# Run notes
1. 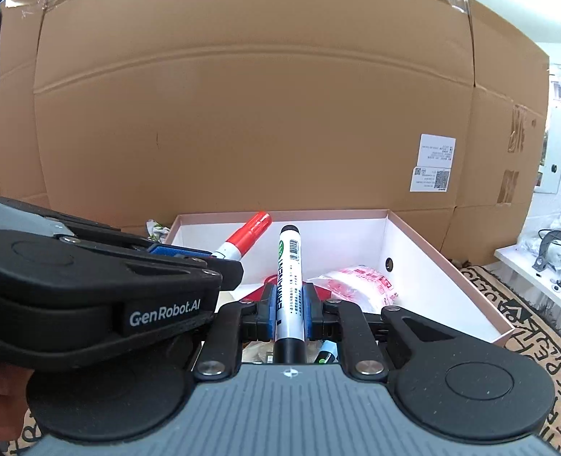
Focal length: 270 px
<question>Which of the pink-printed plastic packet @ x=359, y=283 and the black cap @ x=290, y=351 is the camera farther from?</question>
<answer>The pink-printed plastic packet is the farther one.</answer>
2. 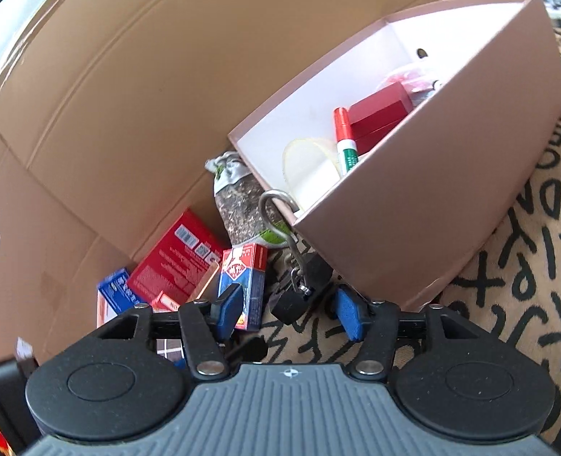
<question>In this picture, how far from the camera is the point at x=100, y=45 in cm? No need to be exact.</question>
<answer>Looks like 22 centimeters.</answer>
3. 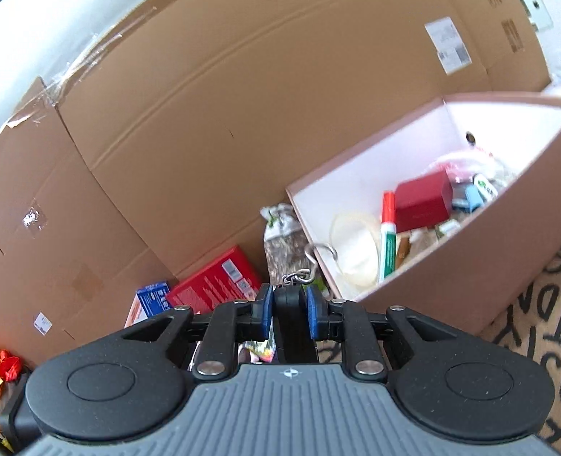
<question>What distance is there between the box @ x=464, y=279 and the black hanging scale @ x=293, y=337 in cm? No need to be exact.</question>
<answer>About 11 centimeters, straight-line.</answer>
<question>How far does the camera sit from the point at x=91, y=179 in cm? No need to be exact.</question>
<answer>I'd say 35 centimeters.</answer>
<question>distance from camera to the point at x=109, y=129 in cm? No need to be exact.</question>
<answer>Roughly 32 centimeters from the viewpoint.</answer>
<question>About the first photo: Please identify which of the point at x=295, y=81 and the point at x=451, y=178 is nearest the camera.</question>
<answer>The point at x=295, y=81 is nearer.</answer>
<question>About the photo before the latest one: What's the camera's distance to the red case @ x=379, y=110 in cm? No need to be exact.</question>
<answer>That's 21 centimeters.</answer>
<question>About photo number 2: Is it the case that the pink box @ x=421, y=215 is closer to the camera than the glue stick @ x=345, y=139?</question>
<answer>Yes.</answer>
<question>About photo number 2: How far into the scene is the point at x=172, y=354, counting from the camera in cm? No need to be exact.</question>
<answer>Approximately 26 centimeters.</answer>
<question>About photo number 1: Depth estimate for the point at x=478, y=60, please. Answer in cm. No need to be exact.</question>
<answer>It's about 29 centimeters away.</answer>
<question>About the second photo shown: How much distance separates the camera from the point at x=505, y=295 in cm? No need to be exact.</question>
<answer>I'd estimate 12 centimeters.</answer>
